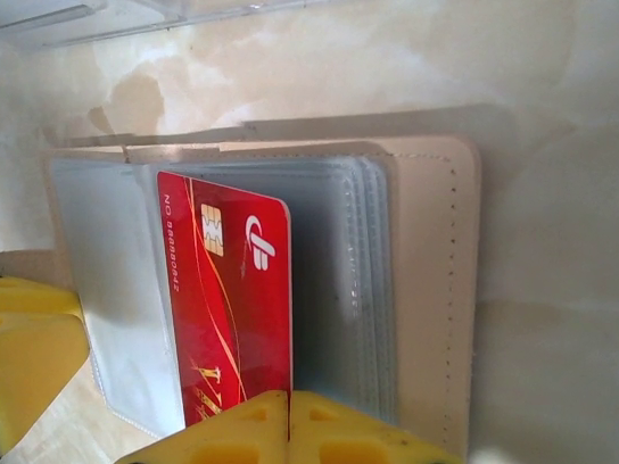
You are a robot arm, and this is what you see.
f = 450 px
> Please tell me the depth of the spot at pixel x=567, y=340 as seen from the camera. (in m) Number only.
0.077
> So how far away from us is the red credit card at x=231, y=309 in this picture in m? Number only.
0.099
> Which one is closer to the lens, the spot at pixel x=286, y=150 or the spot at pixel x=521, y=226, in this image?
spot at pixel x=521, y=226
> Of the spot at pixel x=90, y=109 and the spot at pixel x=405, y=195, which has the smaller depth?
spot at pixel x=405, y=195
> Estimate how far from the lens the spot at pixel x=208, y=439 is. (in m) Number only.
0.069
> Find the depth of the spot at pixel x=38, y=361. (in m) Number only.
0.124
